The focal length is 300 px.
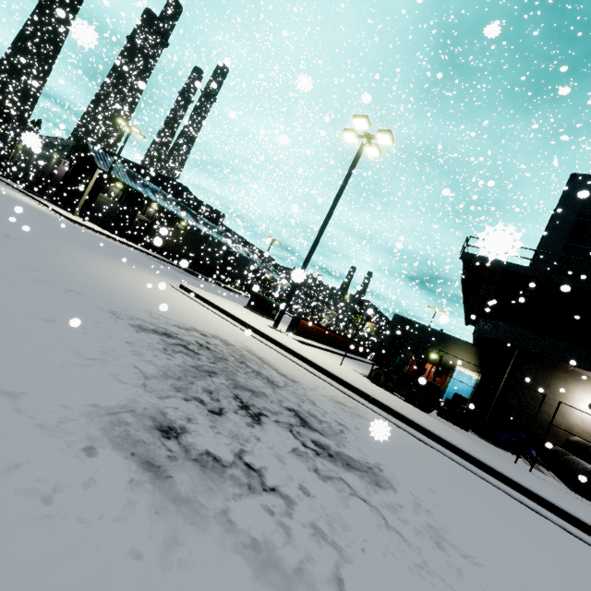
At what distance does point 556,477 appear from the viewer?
10648mm

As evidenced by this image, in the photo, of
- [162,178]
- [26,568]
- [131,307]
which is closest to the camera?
[26,568]

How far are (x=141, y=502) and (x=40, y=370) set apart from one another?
163 cm

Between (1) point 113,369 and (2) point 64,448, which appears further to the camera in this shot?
(1) point 113,369

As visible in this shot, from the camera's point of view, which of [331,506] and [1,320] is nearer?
[331,506]

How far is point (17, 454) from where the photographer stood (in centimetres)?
170

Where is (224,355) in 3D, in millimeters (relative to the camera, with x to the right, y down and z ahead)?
(-1431, 1225, 5984)

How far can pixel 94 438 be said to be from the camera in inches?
83.3

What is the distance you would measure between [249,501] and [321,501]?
790mm

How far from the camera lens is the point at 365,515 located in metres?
2.78

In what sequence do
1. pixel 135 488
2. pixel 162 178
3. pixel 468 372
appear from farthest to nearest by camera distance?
pixel 162 178 → pixel 468 372 → pixel 135 488

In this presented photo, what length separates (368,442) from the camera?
4.92 metres

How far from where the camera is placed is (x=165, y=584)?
142 cm

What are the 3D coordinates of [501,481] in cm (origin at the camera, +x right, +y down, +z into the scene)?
(434, 391, 621)

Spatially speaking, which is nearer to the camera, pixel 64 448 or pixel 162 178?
pixel 64 448

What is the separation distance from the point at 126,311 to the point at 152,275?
348 inches

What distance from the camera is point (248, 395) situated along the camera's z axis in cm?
439

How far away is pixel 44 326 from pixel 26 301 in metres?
0.82

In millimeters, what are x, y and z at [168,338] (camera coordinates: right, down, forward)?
(-2283, 772, 5312)

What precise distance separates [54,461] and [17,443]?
0.24 meters

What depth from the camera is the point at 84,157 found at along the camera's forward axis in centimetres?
3278

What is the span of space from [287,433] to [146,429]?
1.80m

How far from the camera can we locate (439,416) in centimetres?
1180
